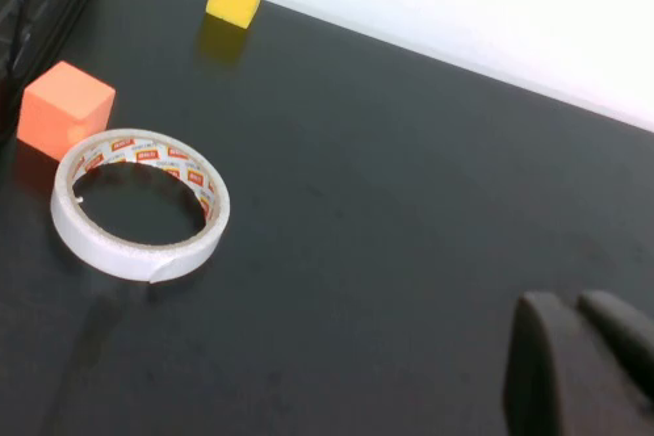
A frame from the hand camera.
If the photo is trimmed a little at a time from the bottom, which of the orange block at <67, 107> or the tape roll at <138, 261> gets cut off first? The tape roll
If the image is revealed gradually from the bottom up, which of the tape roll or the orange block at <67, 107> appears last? The orange block
